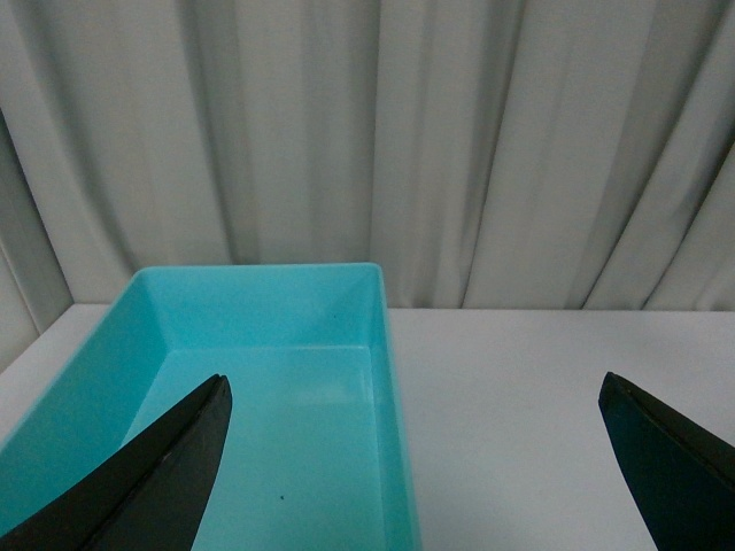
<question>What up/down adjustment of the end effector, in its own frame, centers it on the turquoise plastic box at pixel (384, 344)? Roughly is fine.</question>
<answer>6 in down</answer>
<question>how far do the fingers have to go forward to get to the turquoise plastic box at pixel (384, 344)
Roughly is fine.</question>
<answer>9 in</answer>
